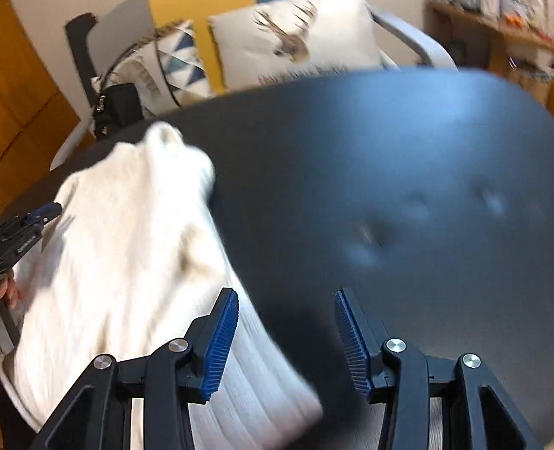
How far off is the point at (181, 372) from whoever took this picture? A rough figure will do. 0.07 metres
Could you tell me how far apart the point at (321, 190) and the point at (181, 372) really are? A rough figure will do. 0.20 metres
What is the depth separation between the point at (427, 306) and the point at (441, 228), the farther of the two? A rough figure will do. 0.03 metres
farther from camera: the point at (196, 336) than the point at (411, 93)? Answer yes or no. No
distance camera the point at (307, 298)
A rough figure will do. 0.19 metres
